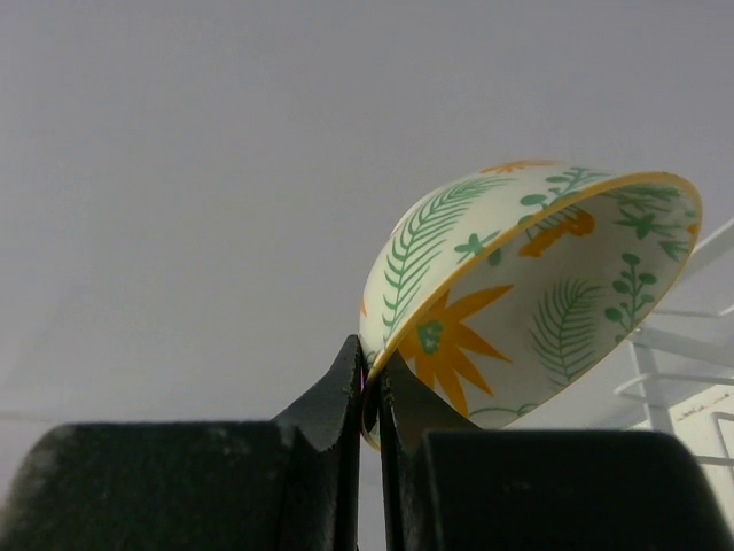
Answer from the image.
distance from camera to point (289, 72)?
28.7 cm
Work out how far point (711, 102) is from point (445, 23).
16.5 cm
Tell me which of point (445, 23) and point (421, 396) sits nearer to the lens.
point (421, 396)
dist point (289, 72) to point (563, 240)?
21.0 cm
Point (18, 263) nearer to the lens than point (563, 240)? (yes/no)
no
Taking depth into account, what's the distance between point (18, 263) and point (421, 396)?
53.9 cm
